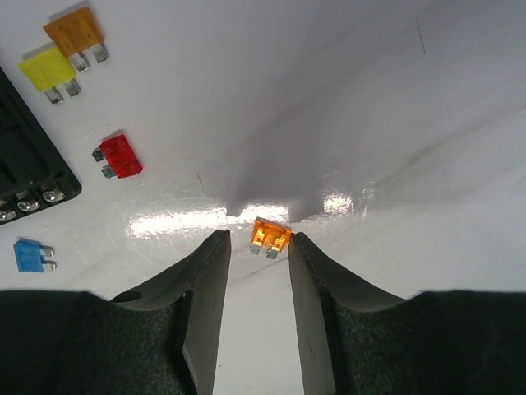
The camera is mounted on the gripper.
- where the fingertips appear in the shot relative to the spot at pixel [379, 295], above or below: Above
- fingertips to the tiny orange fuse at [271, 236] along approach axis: 0.9 cm
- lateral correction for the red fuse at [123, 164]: Left
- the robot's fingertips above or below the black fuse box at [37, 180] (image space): Below
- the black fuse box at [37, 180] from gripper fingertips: 9.7 cm
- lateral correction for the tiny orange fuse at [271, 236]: Right by 0.9 cm
